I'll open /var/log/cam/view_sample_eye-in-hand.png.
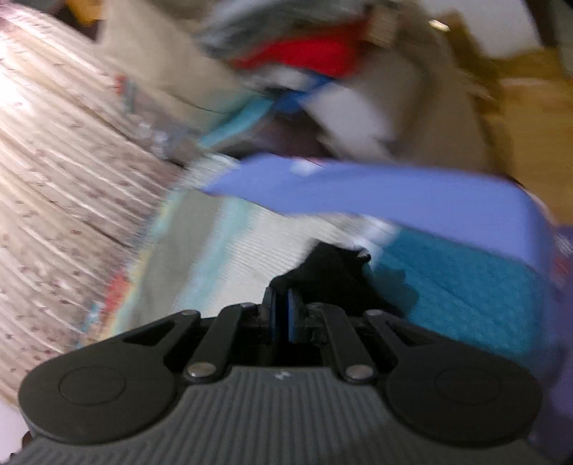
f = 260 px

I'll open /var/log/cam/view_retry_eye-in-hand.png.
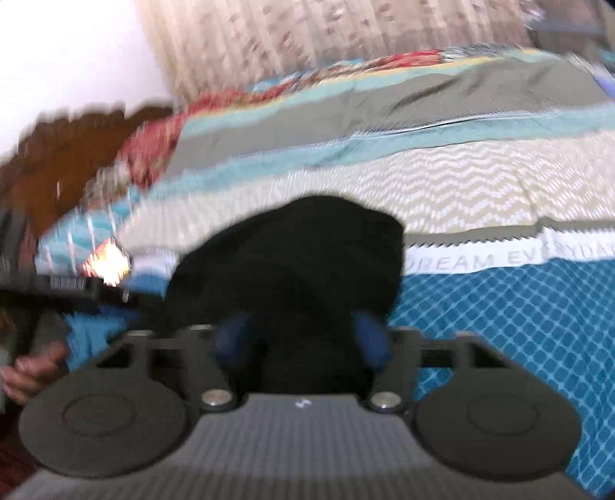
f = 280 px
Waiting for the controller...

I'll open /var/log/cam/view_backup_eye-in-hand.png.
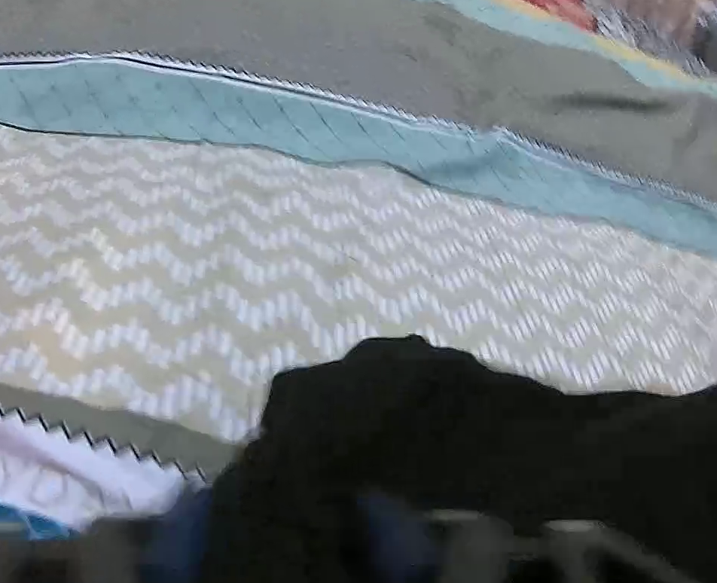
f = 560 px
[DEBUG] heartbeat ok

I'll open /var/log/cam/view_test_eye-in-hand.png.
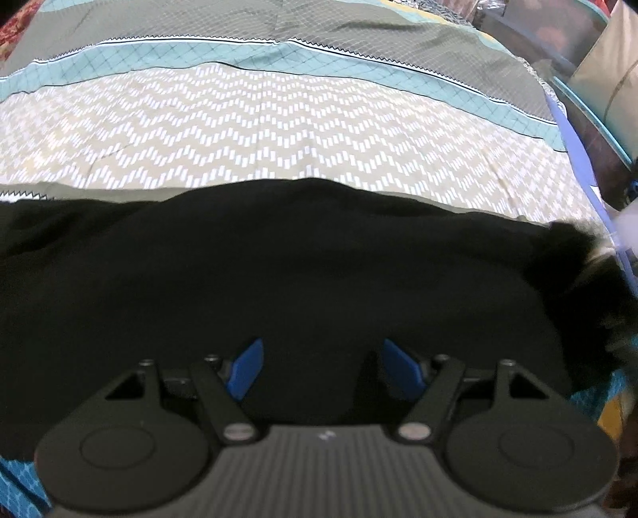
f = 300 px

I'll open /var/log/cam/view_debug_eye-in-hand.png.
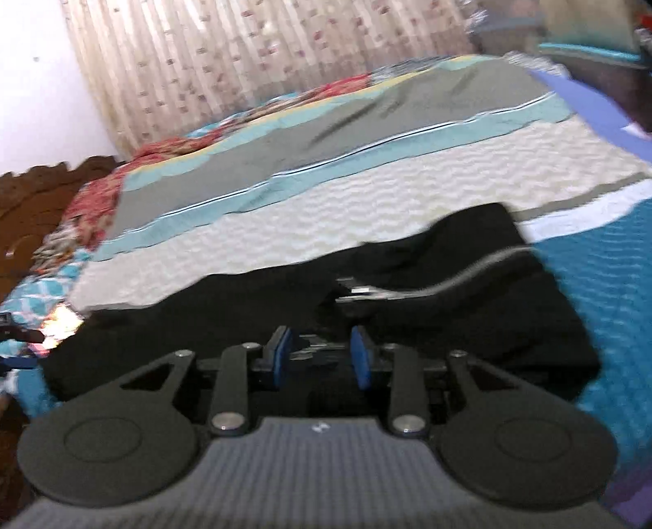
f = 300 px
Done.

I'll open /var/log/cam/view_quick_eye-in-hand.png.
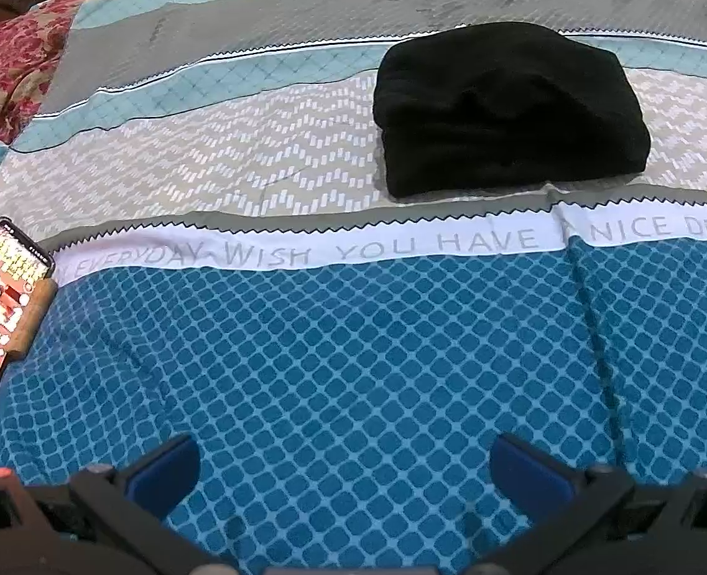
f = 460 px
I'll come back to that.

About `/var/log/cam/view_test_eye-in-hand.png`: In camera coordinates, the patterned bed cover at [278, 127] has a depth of 30.2 centimetres.
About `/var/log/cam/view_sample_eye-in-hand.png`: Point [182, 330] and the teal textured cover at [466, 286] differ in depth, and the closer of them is point [182, 330].
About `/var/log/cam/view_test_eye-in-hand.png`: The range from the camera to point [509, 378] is 7.7 centimetres.
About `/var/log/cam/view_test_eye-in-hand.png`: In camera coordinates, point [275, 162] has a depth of 27.2 centimetres.
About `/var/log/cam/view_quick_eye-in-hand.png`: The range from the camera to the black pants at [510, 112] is 29.5 centimetres.
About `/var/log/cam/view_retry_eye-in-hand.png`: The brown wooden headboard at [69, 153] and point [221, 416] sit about 147.6 centimetres from each other.
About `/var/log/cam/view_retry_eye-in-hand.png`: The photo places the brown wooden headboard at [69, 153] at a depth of 96.3 centimetres.
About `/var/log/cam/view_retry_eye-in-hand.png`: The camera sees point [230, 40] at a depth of 128.0 centimetres.
